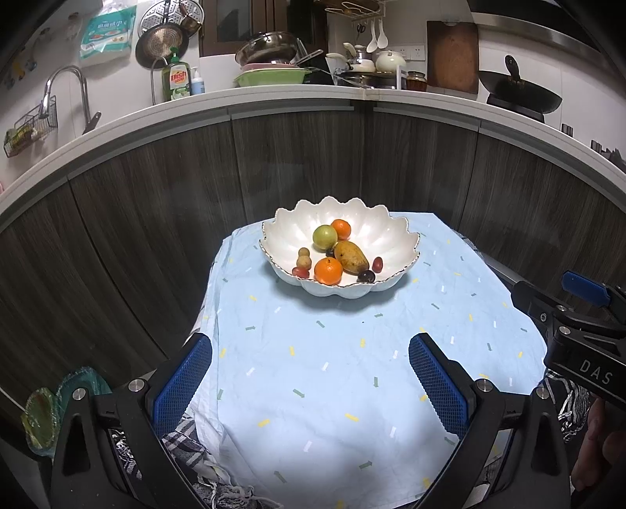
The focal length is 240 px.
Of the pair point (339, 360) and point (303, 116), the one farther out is point (303, 116).
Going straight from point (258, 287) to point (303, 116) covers 0.465 m.
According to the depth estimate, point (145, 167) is 0.387 m from the camera.
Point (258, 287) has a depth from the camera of 0.399 m.
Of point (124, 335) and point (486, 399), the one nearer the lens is point (486, 399).
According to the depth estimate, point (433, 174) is 0.572 m from the camera.
